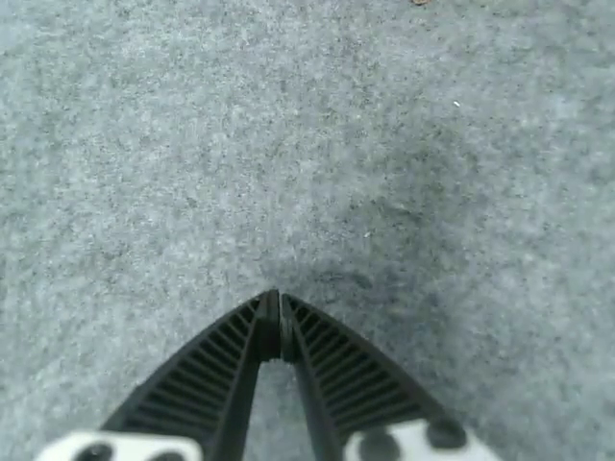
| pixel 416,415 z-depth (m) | 0.08 |
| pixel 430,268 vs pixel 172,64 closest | pixel 430,268 |
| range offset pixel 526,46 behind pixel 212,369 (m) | 0.10 |
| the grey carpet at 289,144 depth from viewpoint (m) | 0.18 |
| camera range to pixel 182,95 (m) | 0.19 |
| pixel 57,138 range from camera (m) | 0.18 |
